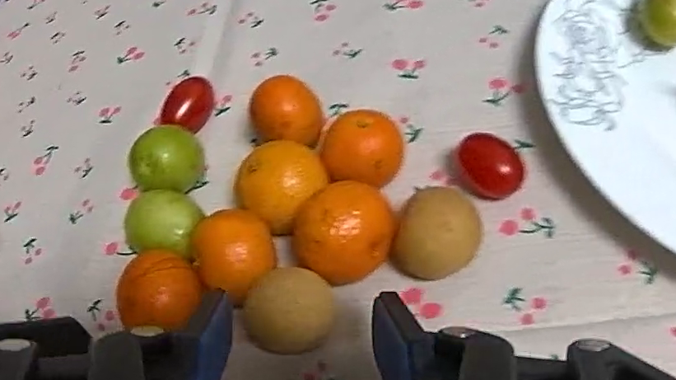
Query: If you cut the photo vertically between the green fruit located at (167, 158) and the orange located at (346, 225), would the orange located at (346, 225) be on the right-hand piece?
Result: yes
Query: Should I advise someone starting from the orange located at (346, 225) to search to the left in the image for the green fruit located at (167, 158)?
Result: yes
